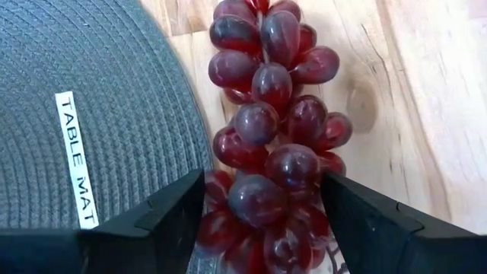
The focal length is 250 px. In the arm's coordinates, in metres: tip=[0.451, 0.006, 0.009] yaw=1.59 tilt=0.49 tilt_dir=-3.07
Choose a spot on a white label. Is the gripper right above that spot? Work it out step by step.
White label: at (65, 99)
Going straight down, the gripper lands at: (267, 182)
Offset right in the image ≈ -0.106 m
Offset up in the image ≈ 0.043 m
Image right, in the arm's axes = (cos(yaw), sin(yaw)) = (cos(1.59), sin(1.59)) = (-0.019, 1.000)
Image up, in the arm's axes = (-sin(yaw), cos(yaw)) = (-1.000, -0.019)
Move = offset right · image right + offset up · image up = -0.106 · (-0.019, 1.000) + 0.043 · (-1.000, -0.019) = (-0.041, -0.107) m
New position = tip + move = (0.451, 0.006) + (-0.041, -0.107) = (0.410, -0.101) m
Distance to move = √((-0.041)² + (-0.107)²) = 0.115 m
Lined up (within 0.02 m)? 0.115 ≥ 0.02, so no
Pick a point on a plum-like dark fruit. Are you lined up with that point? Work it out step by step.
Plum-like dark fruit: at (257, 202)
Going straight down, the gripper lands at: (267, 182)
Offset right in the image ≈ -0.005 m
Offset up in the image ≈ -0.006 m
Image right, in the arm's axes = (cos(yaw), sin(yaw)) = (cos(1.59), sin(1.59)) = (-0.019, 1.000)
Image up, in the arm's axes = (-sin(yaw), cos(yaw)) = (-1.000, -0.019)
Move = offset right · image right + offset up · image up = -0.005 · (-0.019, 1.000) + (-0.006) · (-1.000, -0.019) = (0.006, -0.005) m
New position = tip + move = (0.451, 0.006) + (0.006, -0.005) = (0.457, 0.001) m
Distance to move = √(0.006² + (-0.005)²) = 0.008 m
Lined up (within 0.02 m)? 0.008 < 0.02, so yes
